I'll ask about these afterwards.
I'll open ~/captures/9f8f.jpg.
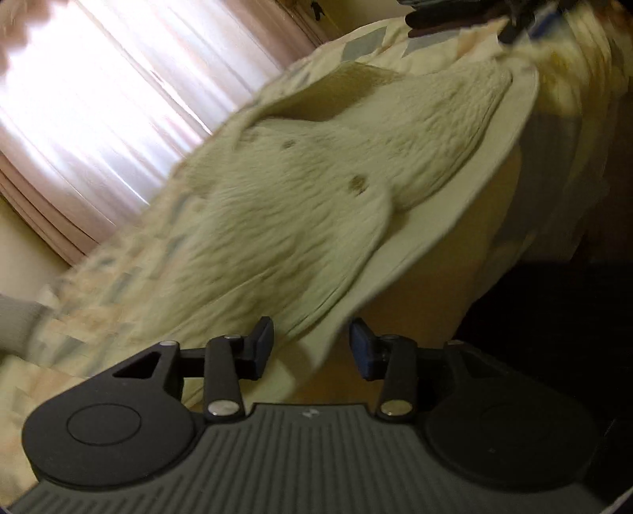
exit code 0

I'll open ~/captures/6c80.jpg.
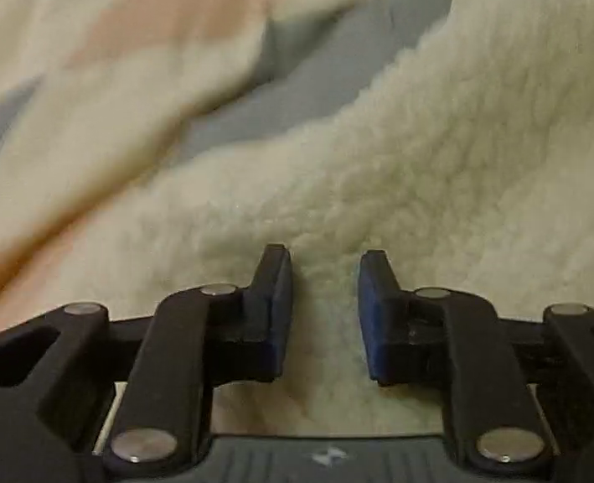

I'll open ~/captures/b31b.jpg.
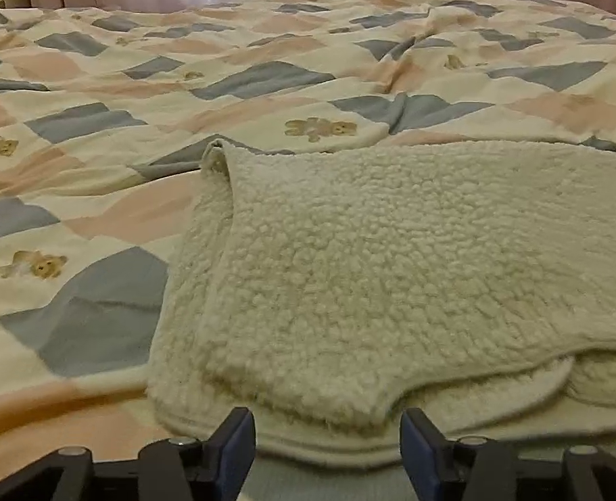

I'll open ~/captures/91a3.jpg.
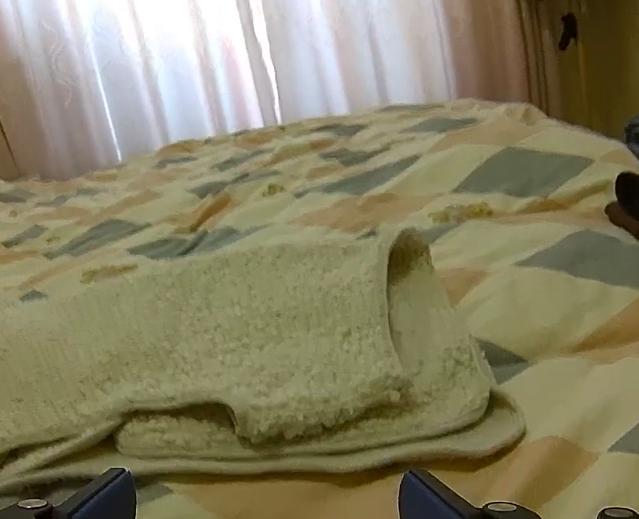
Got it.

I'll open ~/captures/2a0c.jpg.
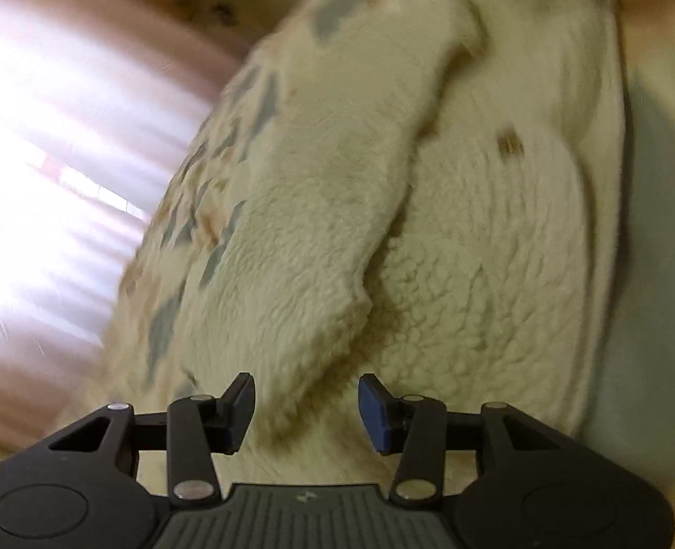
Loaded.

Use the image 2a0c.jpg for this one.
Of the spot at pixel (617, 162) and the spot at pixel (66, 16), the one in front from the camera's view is the spot at pixel (617, 162).
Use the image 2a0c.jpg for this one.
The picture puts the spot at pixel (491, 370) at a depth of 0.118 m.
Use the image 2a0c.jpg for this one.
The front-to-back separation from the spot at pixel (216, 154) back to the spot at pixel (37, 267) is 0.515 m.
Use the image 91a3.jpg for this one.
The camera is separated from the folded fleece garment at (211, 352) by 0.357 m.
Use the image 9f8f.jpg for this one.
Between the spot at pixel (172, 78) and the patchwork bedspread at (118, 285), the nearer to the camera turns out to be the patchwork bedspread at (118, 285).
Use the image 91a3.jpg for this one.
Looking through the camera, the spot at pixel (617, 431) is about 0.260 m away.
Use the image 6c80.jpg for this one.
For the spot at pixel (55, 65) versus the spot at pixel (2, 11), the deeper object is the spot at pixel (2, 11).
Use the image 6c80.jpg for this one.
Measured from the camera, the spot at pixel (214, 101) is 0.315 m away.
